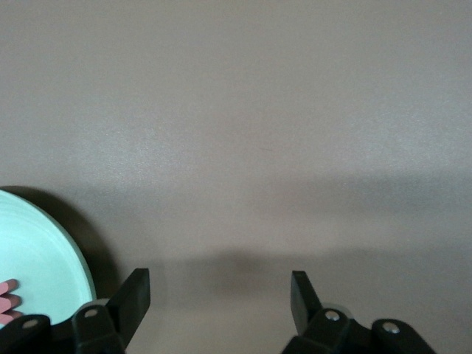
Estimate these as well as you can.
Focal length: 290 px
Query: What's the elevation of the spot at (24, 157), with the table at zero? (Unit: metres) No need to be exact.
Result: 0.00 m.
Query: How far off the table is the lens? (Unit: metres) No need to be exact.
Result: 0.22 m.
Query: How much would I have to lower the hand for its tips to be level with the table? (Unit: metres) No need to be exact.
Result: 0.06 m.
